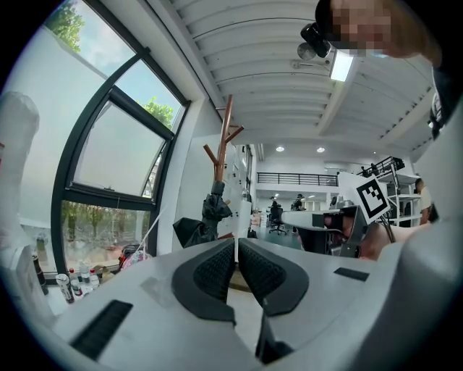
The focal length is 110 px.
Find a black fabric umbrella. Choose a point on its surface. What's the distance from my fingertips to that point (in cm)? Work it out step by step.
Where the fingertips would meet: at (240, 235), depth: about 11.0 cm
Black fabric umbrella: at (192, 232), depth: about 26.0 cm
Ahead = object depth - fingertip depth = 26.0 - 11.0 = 15.0 cm
Right of the fingertips: about -11.4 cm
Down from the fingertips: about 6.9 cm
Straight-line distance = sqrt(ahead^2 + right^2 + down^2) = sqrt(15.0^2 + (-11.4)^2 + 6.9^2) = 20.1 cm
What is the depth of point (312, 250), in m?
0.173
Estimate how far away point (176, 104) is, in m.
1.215
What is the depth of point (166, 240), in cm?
93.3
